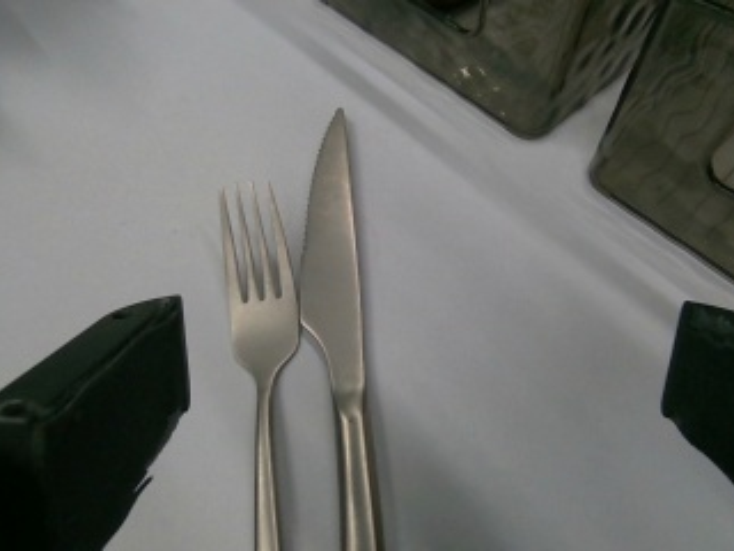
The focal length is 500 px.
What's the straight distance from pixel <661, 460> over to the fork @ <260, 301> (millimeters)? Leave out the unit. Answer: 133
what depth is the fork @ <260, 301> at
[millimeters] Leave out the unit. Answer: 174
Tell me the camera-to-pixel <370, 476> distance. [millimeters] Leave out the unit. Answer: 144
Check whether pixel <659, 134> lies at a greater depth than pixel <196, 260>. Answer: no
